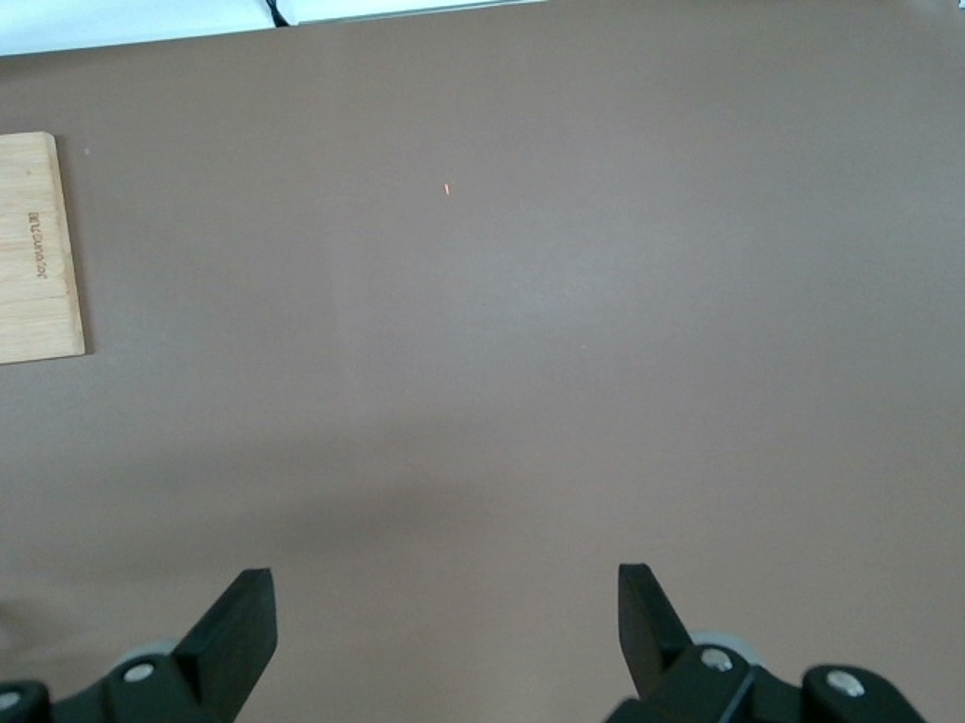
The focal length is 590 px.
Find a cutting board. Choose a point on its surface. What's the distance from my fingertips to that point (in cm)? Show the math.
Where the fingertips would meet: at (447, 576), depth ≈ 16.4 cm
Cutting board: at (38, 286), depth ≈ 62.4 cm
Forward = object depth − fingertip depth = 62.4 − 16.4 = 46.0 cm
Right of the fingertips ≈ -47.3 cm
Down from the fingertips ≈ -14.3 cm
Distance = √(forward² + right² + down²) = √(46.0² + (-47.3)² + (-14.3)²) = 67.5 cm
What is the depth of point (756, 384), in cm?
65.6
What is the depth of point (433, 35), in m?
0.637
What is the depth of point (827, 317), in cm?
65.6
